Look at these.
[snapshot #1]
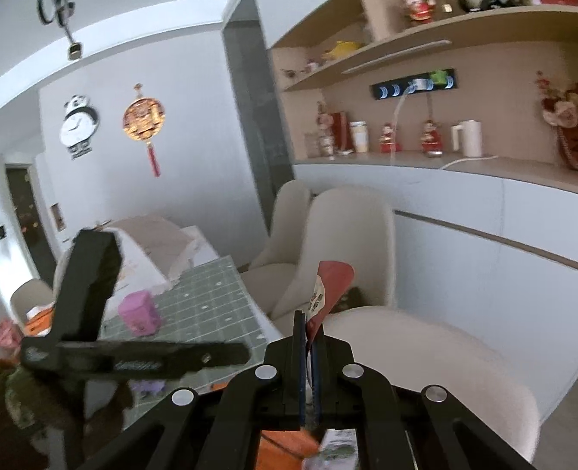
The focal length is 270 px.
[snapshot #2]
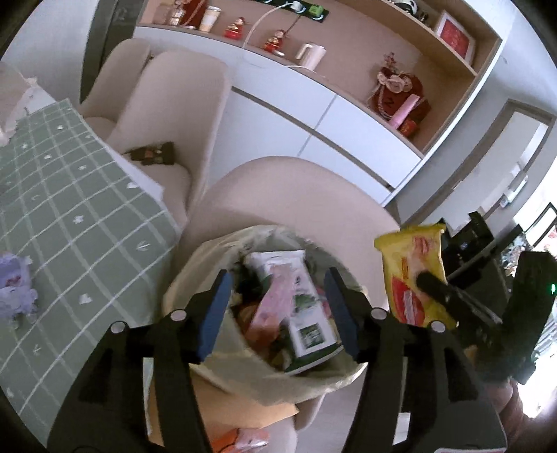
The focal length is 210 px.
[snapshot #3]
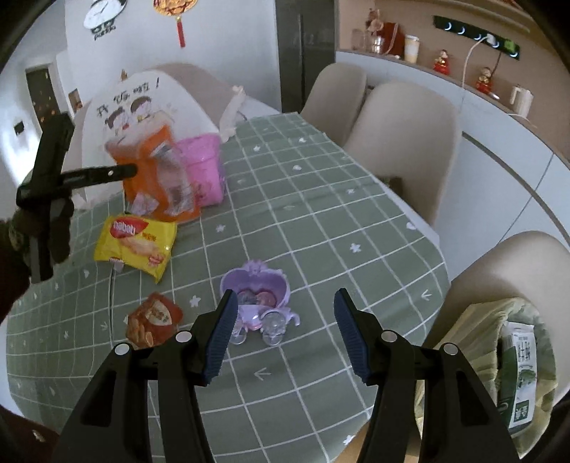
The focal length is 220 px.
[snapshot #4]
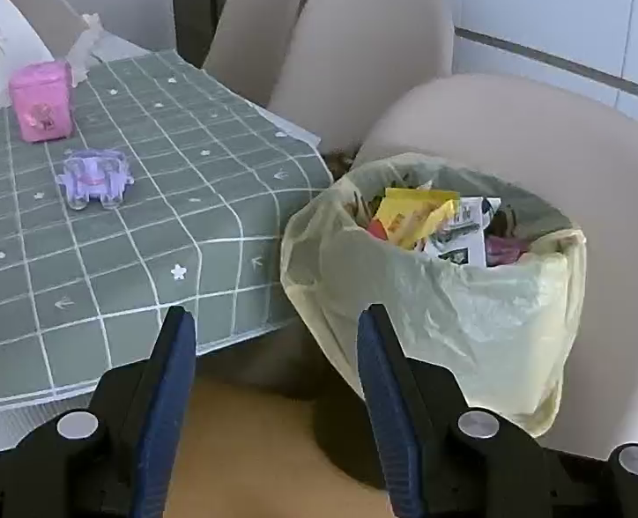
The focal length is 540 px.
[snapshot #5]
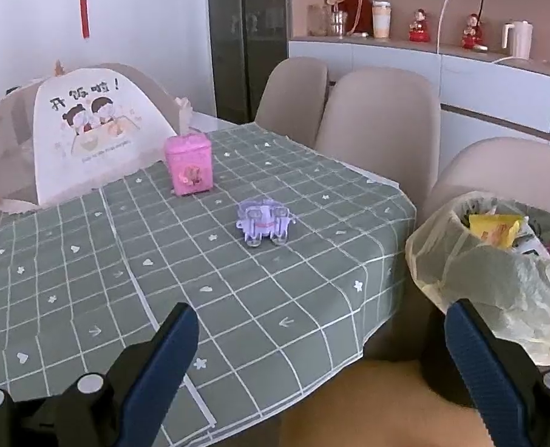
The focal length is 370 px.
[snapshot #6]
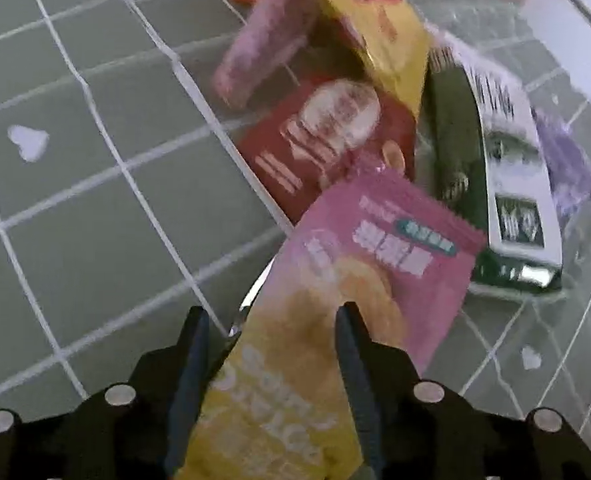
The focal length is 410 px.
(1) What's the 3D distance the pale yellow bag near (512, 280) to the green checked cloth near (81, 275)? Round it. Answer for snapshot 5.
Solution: I get 54 cm.
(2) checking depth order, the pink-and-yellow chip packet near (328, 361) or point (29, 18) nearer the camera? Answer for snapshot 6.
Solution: That would be the pink-and-yellow chip packet near (328, 361).
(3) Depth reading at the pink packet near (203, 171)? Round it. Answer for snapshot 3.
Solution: Looks like 26 cm.
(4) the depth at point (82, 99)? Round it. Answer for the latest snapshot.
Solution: Roughly 14 cm.
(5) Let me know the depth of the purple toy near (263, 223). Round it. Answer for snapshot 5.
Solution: 49 cm.
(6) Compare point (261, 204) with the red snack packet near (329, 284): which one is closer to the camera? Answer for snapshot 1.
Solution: The red snack packet near (329, 284), I think.
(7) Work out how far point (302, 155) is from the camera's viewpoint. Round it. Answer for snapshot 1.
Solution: Approximately 163 cm.
